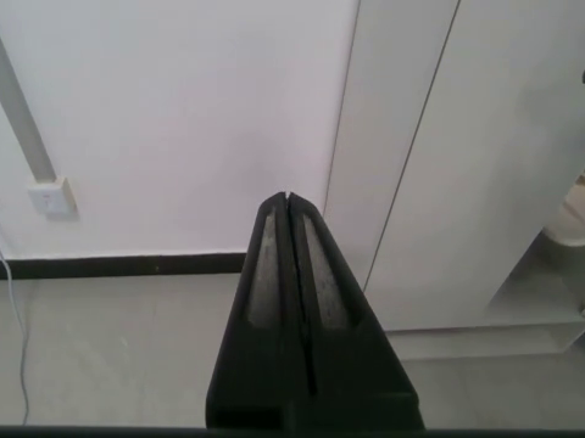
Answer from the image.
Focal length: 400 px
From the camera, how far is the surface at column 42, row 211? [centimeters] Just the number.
68.1

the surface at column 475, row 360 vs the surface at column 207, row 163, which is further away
surface at column 475, row 360

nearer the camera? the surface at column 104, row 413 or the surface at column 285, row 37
surface at column 285, row 37

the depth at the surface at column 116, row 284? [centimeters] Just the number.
82.8

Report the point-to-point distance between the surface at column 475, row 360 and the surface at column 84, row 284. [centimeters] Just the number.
83.4

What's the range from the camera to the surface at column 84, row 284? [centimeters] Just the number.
81.9

